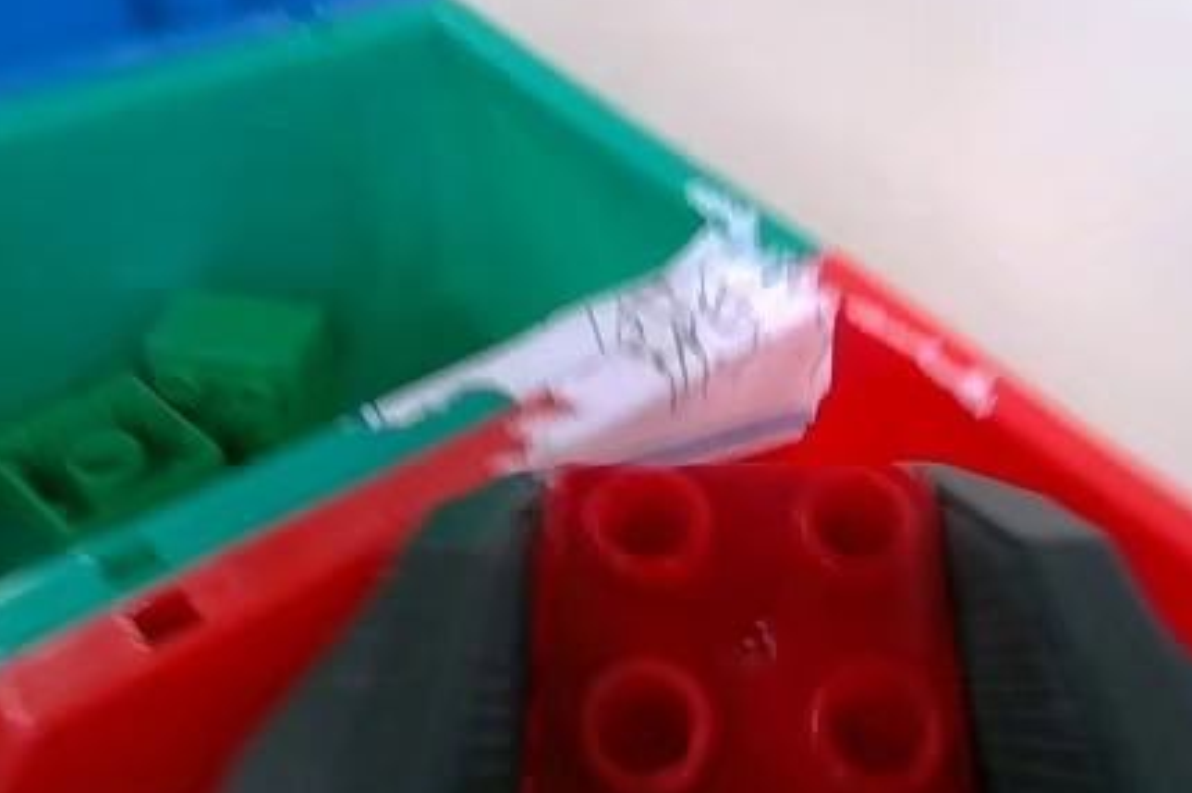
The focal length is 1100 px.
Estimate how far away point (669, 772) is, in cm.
7.6
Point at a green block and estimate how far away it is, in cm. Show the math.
Location: (248, 364)
Edges: (151, 375), (334, 375)
Span in pixels = 334 - 151 = 183 px
Real span: about 3.6 cm
Distance from the camera = focal length * real span / span in pixels = 1100 * 3.6 / 183 = 21.6 cm
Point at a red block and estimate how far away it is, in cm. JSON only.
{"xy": [752, 738], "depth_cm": 7.7}
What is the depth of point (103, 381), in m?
0.23
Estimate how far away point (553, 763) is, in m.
0.08
